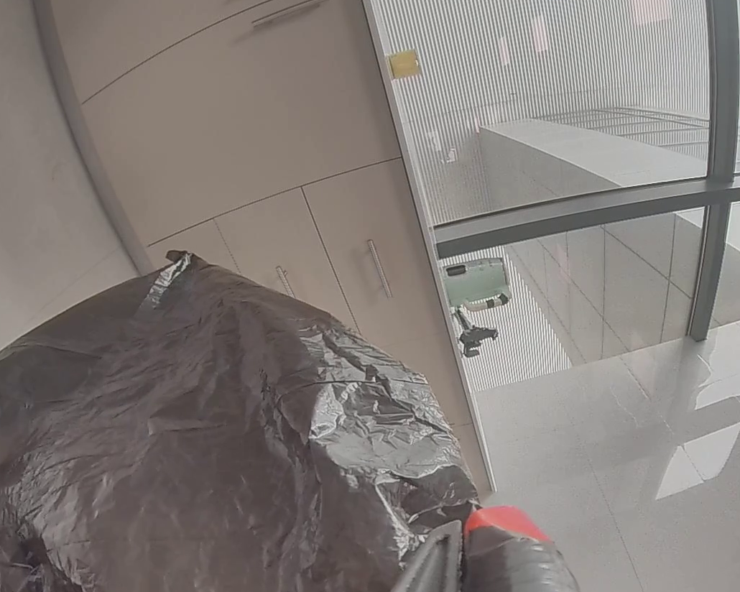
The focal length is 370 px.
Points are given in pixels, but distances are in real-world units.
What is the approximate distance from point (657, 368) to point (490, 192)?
120.4cm

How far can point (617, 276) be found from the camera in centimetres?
141.5

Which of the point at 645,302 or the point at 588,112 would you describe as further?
the point at 645,302

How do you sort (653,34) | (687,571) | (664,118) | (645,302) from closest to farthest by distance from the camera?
(687,571), (653,34), (664,118), (645,302)

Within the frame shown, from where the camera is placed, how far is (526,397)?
5.292 ft

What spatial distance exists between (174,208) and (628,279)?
1.710 m

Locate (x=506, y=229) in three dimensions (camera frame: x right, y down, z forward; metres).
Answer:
(0.466, -0.240, 1.228)

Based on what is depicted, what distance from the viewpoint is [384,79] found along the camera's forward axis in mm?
681

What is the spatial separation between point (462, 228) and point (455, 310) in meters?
0.299

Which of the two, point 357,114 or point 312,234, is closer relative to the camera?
point 357,114

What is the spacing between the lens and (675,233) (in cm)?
127.9

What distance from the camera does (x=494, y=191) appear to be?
1.321 m

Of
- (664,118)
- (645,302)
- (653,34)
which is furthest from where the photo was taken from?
(645,302)

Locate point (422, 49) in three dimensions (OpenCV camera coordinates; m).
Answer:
(0.134, -0.802, 1.091)

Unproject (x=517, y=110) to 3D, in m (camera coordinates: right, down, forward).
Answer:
(0.486, -0.667, 1.170)

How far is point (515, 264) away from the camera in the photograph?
4.665ft

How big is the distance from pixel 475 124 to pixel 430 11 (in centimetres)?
40.4

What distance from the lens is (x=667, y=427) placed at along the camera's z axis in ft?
3.799

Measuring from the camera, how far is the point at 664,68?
0.993m

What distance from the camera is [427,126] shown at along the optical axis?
122.9cm

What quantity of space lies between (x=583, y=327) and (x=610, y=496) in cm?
80.6

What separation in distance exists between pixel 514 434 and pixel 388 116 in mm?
1354
